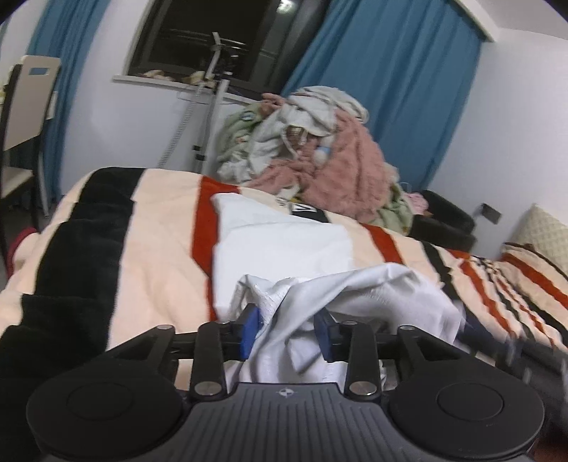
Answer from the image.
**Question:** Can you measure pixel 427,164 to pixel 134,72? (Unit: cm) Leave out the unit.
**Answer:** 223.0

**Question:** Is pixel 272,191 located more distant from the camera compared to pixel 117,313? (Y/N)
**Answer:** Y

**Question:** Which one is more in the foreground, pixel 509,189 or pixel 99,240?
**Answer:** pixel 99,240

